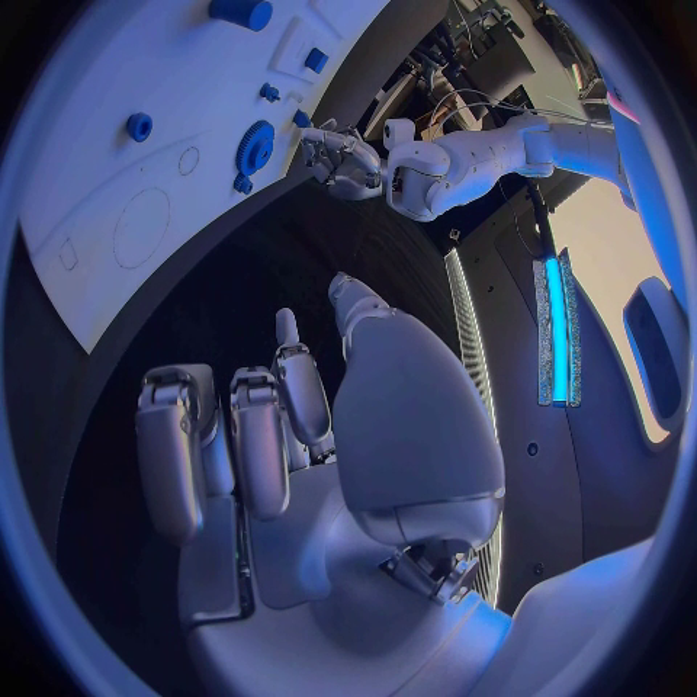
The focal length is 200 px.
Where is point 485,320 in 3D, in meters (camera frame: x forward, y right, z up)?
(1.599, 1.377, 0.218)

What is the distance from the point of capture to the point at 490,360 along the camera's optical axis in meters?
1.392

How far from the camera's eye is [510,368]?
1.205m

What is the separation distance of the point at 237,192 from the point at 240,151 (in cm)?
6.6

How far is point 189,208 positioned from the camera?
0.495ft

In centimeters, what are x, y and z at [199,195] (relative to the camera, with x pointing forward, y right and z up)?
(15.4, -15.7, 13.4)

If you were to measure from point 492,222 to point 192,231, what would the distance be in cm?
313.9

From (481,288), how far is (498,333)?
23.01 inches

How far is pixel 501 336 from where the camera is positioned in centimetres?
138.2

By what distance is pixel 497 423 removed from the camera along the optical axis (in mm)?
1117

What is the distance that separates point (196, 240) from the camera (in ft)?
0.724

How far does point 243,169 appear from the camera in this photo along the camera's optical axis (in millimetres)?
183

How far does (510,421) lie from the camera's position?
105.0 cm

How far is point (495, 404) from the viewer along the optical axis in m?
1.199

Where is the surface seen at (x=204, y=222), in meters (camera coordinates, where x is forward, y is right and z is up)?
(0.193, -0.178, 0.128)
